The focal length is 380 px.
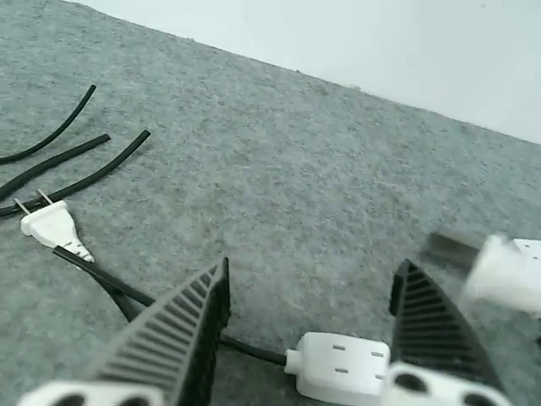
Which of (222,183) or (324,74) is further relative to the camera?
(324,74)

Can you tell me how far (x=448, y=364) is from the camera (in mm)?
86

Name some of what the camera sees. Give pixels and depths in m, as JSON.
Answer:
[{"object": "white outlet socket", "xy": [338, 369], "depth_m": 0.173}]

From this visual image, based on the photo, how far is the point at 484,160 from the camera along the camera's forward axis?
36.4 cm

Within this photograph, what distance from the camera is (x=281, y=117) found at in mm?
303

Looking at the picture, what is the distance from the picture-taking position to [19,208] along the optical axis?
0.602 ft

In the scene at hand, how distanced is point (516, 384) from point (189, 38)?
1.132 feet

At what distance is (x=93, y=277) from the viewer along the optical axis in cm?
17.3

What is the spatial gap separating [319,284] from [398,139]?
0.594ft

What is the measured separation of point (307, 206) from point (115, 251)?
0.394 ft

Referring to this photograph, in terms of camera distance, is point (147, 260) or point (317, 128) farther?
point (317, 128)

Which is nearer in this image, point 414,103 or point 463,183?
point 463,183

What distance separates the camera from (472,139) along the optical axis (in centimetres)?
38.2

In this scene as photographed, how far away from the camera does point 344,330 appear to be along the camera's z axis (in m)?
0.203

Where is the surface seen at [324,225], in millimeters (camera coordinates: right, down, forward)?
(36, 13, 245)

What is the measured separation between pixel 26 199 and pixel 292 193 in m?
0.150

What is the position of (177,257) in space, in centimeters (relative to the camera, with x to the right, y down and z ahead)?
(-4.7, 2.7, 19.7)

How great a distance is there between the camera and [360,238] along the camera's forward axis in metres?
0.248
